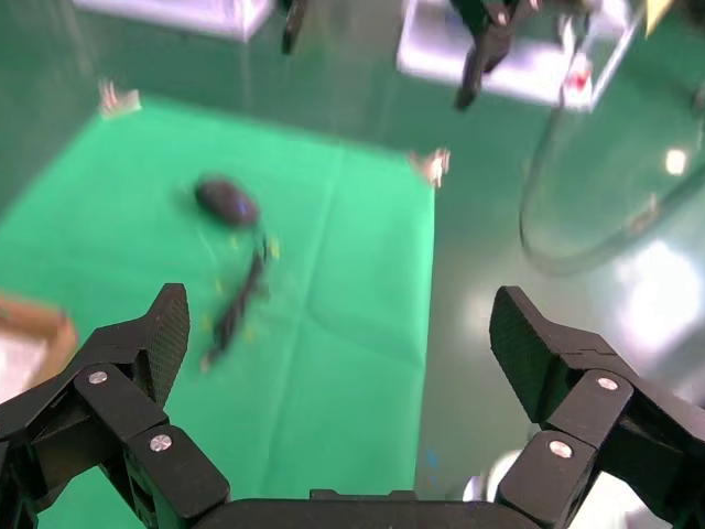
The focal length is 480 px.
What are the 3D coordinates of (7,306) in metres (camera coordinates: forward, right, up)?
(0.487, -0.374, -0.046)

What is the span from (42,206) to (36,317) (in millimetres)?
196

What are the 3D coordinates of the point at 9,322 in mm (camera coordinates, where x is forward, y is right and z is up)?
(494, -377, -64)

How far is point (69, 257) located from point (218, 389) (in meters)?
0.262

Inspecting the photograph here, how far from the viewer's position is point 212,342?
0.541 meters

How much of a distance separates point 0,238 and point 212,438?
1.245 feet

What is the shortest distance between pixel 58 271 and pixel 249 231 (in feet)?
0.806

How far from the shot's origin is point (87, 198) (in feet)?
2.117

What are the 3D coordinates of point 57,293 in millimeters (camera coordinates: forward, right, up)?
(537, -348, -34)

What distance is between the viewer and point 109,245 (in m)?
0.599

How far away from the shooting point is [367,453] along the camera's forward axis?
49.2cm

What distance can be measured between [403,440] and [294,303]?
0.209 m

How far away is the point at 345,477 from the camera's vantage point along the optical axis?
1.551 ft

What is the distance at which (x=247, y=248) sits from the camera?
648 millimetres

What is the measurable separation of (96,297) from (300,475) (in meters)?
0.316

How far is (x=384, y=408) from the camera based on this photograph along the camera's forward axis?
52.8 cm

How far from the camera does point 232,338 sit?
0.550m

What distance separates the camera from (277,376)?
52.9 centimetres
